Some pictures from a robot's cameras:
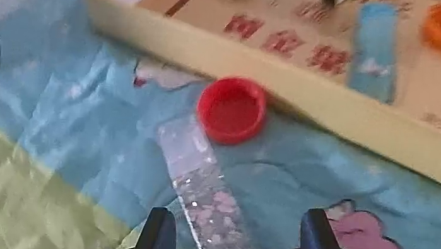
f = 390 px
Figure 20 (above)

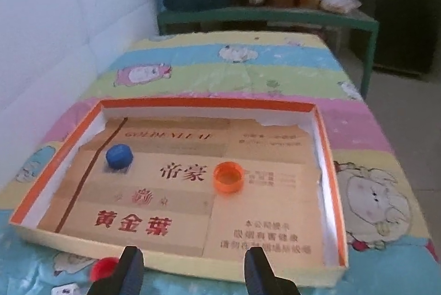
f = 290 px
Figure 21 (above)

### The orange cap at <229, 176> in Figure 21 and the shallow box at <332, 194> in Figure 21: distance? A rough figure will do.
10 centimetres

